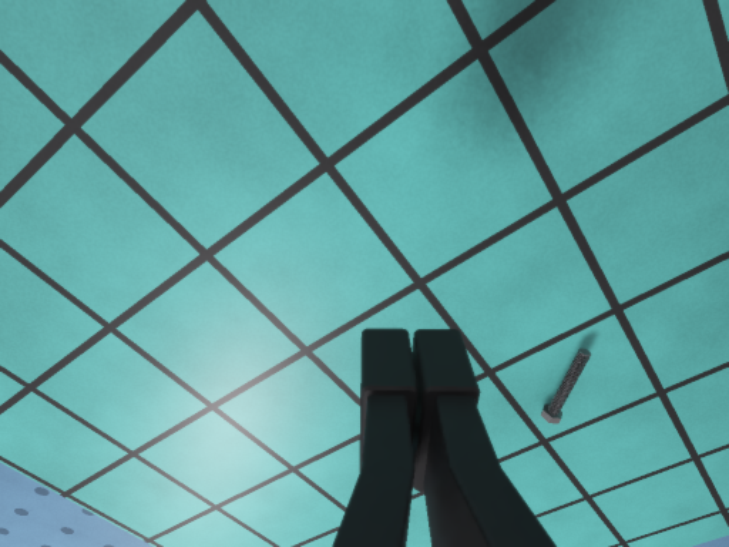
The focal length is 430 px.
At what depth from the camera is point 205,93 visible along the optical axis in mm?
100

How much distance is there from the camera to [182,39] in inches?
3.73

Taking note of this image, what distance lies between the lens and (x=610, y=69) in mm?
98

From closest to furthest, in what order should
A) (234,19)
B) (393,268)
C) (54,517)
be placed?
(234,19)
(393,268)
(54,517)

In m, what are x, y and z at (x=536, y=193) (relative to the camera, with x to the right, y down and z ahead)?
(0.045, -0.021, 0.113)

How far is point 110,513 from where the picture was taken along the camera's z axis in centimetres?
18.7

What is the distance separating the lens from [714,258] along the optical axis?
0.402 ft

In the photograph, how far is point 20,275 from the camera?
12.6 cm

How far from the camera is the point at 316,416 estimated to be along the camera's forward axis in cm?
15.6

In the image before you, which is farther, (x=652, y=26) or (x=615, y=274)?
(x=615, y=274)

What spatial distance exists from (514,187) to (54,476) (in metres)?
0.205

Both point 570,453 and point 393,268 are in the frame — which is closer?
point 393,268

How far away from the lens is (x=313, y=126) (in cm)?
10.4

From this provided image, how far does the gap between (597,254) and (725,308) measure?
48mm

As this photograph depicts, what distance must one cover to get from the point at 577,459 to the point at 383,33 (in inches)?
6.55

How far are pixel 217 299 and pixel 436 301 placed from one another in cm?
6.7

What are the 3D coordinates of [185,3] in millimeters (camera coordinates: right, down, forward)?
(-38, -58, 91)
